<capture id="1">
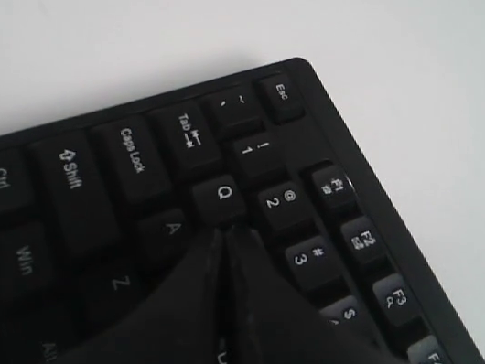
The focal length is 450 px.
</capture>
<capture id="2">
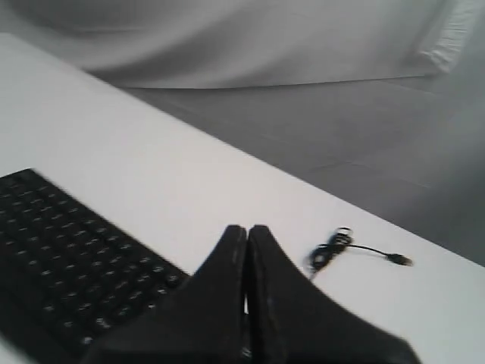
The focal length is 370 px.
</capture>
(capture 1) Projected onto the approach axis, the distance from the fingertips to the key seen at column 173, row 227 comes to 0.6 inches.
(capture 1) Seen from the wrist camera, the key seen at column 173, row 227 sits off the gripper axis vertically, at 0.3 inches up.
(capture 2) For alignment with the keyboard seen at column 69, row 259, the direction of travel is left.
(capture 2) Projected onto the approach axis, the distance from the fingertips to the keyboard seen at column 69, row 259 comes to 8.6 inches.
